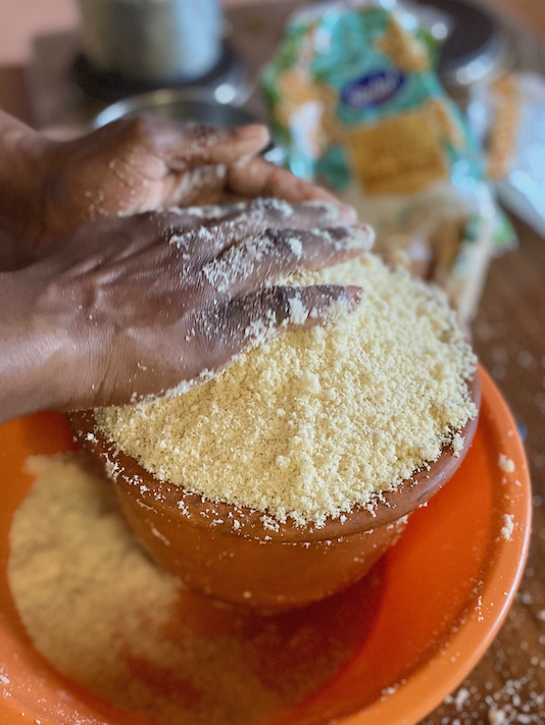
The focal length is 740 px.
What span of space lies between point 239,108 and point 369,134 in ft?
0.64

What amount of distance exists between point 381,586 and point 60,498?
27 cm

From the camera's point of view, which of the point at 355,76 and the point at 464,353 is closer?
the point at 464,353

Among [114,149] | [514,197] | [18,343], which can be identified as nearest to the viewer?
[18,343]

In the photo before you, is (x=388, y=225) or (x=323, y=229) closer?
(x=323, y=229)

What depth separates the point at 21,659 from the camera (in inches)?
19.5

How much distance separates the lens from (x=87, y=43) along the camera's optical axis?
1134mm

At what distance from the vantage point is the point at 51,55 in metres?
1.27

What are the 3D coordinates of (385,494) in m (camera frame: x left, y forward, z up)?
(-0.07, 0.44, -0.08)

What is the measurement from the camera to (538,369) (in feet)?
2.76

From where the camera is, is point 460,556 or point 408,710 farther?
point 460,556

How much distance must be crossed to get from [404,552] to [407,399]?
0.16m

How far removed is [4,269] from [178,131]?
0.63 ft

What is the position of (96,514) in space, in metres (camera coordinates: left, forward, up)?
(0.15, 0.62, -0.13)

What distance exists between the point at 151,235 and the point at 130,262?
0.03 metres

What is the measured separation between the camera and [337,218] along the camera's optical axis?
0.57 m

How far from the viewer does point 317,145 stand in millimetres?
1025

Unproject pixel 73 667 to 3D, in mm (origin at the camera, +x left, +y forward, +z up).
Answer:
(145, 534, -222)

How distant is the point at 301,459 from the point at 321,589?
161mm

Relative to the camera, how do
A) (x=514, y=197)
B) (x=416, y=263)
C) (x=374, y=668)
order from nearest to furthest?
(x=374, y=668), (x=416, y=263), (x=514, y=197)

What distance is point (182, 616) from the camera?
59cm

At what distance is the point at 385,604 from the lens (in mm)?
553

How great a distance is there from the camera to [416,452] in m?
0.46
